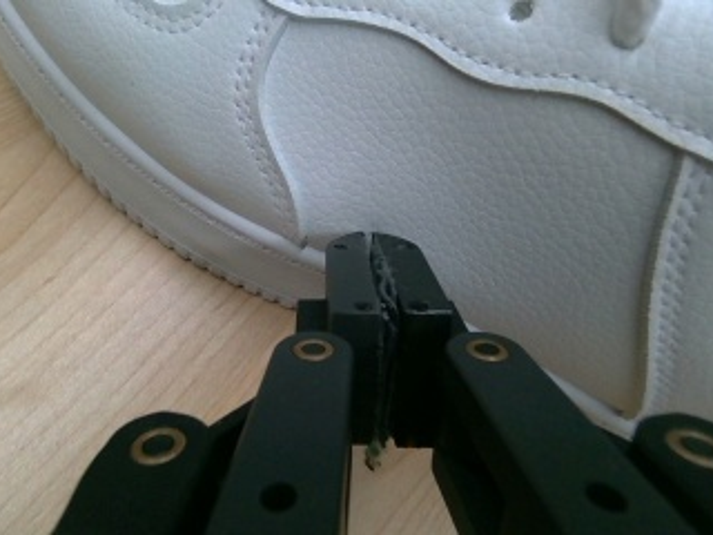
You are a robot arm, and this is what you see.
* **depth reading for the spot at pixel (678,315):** 8.5 centimetres.
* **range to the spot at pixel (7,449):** 10.1 centimetres.
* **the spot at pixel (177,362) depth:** 11.9 centimetres.
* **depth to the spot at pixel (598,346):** 9.6 centimetres.
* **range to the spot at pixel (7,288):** 11.2 centimetres.
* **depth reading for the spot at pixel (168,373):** 11.7 centimetres.
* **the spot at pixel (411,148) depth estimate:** 9.2 centimetres.
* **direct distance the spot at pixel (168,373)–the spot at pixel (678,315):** 10.8 centimetres.
